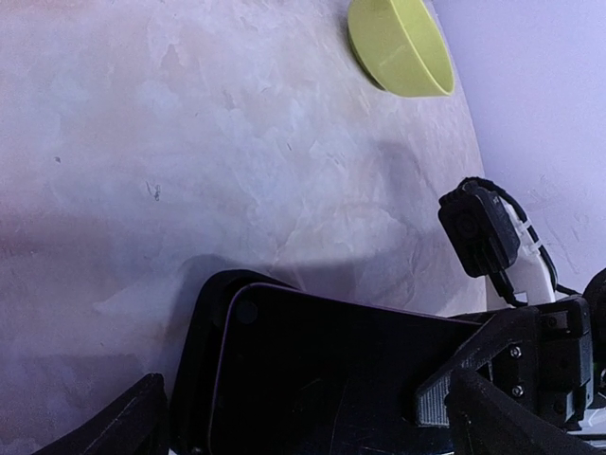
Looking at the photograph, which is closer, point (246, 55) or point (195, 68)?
point (195, 68)

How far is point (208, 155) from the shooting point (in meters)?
0.126

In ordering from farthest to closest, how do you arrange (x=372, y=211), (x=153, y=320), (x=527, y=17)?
(x=527, y=17) → (x=372, y=211) → (x=153, y=320)

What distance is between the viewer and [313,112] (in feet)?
0.590

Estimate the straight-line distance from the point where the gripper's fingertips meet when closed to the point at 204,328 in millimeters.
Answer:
42

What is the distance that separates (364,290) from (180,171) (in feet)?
0.405

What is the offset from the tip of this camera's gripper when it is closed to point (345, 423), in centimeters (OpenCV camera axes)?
(1.5, 2.7, 2.3)

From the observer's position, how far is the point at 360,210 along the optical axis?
199 mm

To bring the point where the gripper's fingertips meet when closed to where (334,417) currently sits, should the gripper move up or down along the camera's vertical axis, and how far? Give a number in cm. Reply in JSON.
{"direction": "down", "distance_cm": 2.4}

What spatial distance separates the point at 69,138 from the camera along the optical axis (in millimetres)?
86

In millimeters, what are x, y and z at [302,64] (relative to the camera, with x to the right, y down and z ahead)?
(-1, -94, 178)

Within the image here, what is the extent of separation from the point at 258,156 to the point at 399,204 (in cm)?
13.1

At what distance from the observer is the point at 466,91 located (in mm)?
576

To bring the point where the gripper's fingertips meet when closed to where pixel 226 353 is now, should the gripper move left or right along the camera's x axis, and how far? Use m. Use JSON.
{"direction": "left", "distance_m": 0.029}

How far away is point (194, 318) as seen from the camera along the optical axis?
0.363 ft

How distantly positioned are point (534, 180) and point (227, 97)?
598mm

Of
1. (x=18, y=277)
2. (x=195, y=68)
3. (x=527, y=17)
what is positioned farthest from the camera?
(x=527, y=17)

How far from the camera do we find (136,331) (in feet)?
0.314

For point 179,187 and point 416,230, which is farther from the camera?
point 416,230

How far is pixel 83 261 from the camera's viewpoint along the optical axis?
0.086 metres

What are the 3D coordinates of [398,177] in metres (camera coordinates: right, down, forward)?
(0.071, -0.038, 0.245)

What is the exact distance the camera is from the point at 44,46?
78 millimetres

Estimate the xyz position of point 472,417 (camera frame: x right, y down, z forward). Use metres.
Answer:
(0.048, 0.054, 0.077)

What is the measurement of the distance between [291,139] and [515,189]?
1.829 ft

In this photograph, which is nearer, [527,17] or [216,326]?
[216,326]

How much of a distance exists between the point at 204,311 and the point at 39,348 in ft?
0.190

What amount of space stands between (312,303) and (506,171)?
0.583 metres
